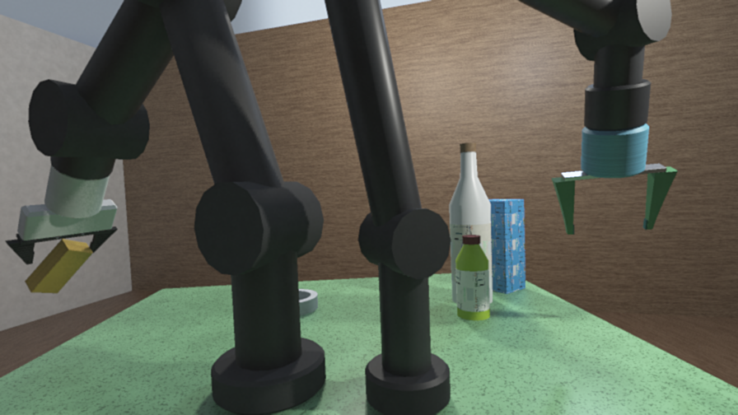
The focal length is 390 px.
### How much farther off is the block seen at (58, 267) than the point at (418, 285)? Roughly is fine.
approx. 24cm

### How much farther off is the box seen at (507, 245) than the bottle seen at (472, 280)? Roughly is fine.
approx. 14cm

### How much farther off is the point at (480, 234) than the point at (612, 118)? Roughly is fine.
approx. 23cm

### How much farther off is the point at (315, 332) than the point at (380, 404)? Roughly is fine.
approx. 23cm

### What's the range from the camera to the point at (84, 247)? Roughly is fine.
approx. 66cm

